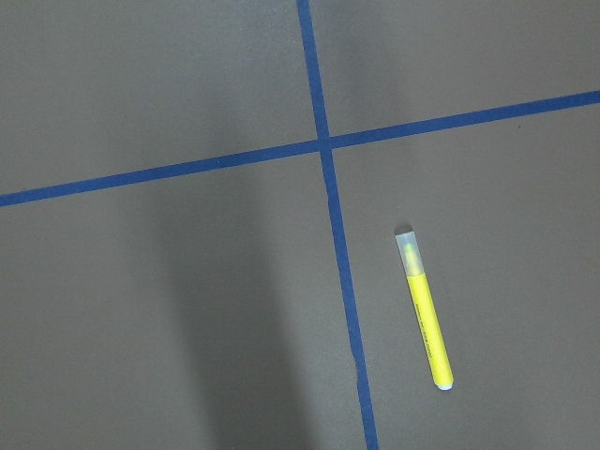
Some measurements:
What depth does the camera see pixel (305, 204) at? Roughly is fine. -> 37 centimeters.
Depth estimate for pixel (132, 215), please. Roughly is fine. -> 38 centimeters.
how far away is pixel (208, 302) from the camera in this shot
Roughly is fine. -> 38 centimeters.
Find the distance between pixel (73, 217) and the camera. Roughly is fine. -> 38 centimeters.
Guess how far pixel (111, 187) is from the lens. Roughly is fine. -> 38 centimeters.
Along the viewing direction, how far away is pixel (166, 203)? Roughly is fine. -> 38 centimeters.
